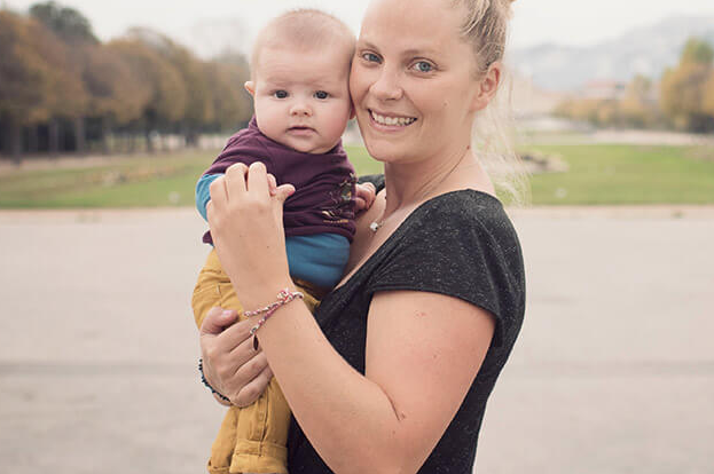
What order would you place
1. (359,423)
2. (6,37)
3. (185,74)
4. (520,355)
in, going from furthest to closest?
(185,74) → (6,37) → (520,355) → (359,423)

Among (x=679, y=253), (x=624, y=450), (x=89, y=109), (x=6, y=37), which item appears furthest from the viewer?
(x=89, y=109)

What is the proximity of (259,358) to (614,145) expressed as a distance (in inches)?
2685

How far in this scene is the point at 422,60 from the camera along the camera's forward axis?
1.38 meters

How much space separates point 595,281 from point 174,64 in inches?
1827

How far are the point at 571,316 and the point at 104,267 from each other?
268 inches

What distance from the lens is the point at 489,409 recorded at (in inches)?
244

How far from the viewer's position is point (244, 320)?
146cm

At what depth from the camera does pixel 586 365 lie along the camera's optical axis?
7.19 m

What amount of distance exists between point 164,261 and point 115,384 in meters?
6.50

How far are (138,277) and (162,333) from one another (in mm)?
3418

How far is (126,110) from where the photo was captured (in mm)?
43398

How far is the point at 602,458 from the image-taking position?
5.22m

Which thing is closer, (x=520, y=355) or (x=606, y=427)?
(x=606, y=427)

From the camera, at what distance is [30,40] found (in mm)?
35637

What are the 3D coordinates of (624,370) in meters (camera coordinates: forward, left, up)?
(7.02, -2.07, -1.04)

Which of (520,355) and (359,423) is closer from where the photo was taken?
(359,423)

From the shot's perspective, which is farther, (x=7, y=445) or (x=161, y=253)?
(x=161, y=253)

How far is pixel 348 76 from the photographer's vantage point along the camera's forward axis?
1.55 m

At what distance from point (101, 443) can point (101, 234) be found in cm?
1205

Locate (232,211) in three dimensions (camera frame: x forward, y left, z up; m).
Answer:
(1.27, 0.17, 0.04)

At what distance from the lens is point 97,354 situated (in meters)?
7.95

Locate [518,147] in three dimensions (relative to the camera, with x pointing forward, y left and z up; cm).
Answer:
(184, -33, 18)
